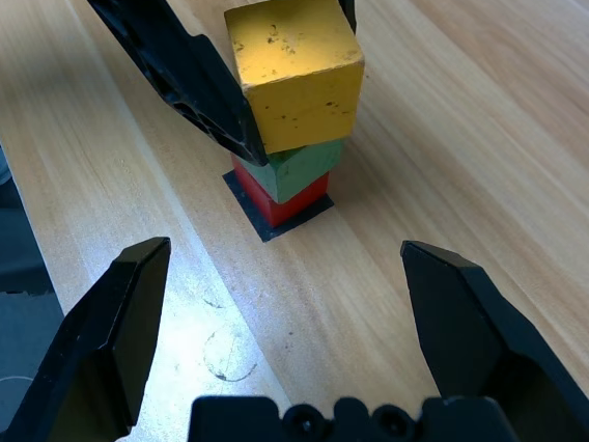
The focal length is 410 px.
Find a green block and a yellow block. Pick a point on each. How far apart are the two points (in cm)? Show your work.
Green block: pixel (292, 168), depth: about 17.7 cm
Yellow block: pixel (297, 51), depth: about 13.1 cm
Difference across the image: about 3.1 cm
Depth difference = 17.7 - 13.1 = 4.6 cm
Total distance = sqrt(difference across the image^2 + depth difference^2) = sqrt(3.1^2 + 4.6^2) = 5.5 cm
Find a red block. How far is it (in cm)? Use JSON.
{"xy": [276, 213], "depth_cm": 23.0}
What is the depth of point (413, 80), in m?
0.272
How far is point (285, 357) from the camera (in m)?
0.216
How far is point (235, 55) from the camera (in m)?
0.134
